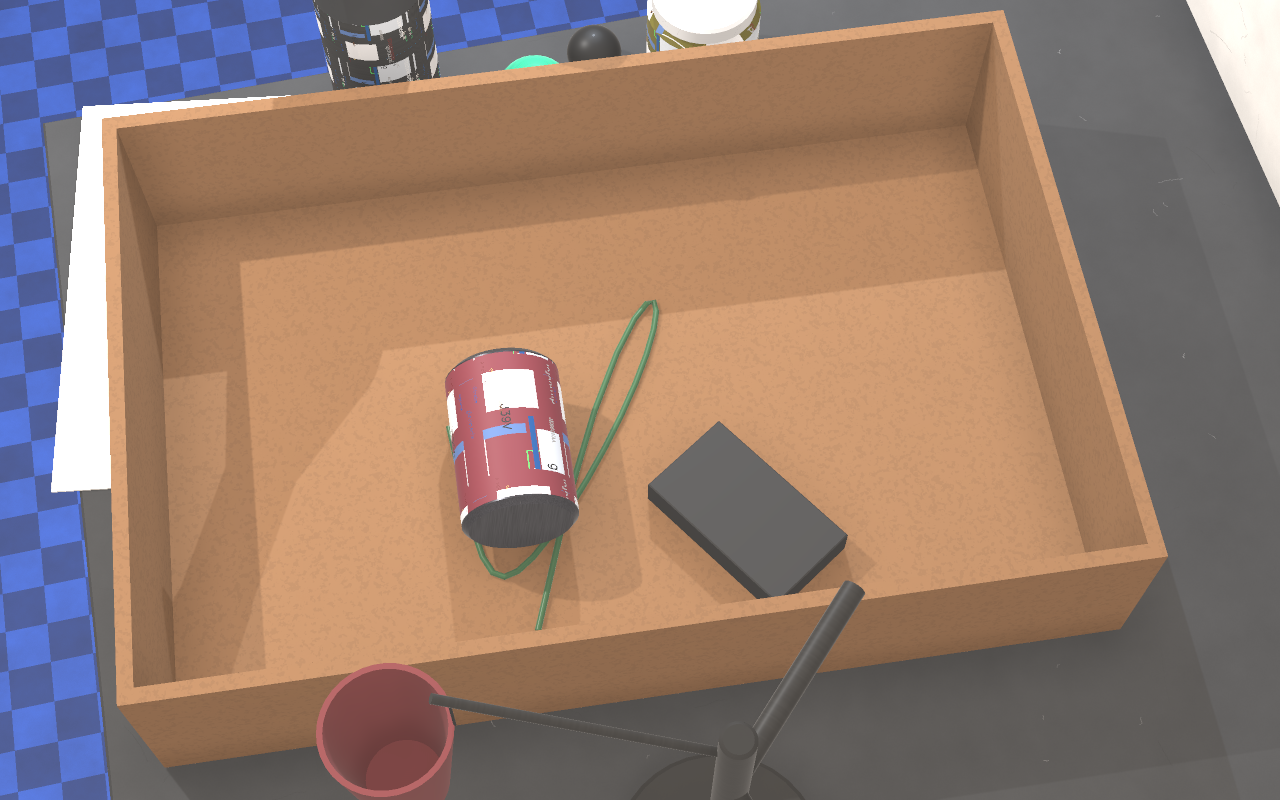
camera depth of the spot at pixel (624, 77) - 1.25 m.
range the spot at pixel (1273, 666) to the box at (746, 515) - 0.34 m.
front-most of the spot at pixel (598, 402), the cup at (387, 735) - The cup at (387, 735).
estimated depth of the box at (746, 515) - 1.20 m.
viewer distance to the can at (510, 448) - 1.16 m.
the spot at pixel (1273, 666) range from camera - 1.18 m.
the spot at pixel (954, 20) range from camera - 1.26 m.
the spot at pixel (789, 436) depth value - 1.25 m.
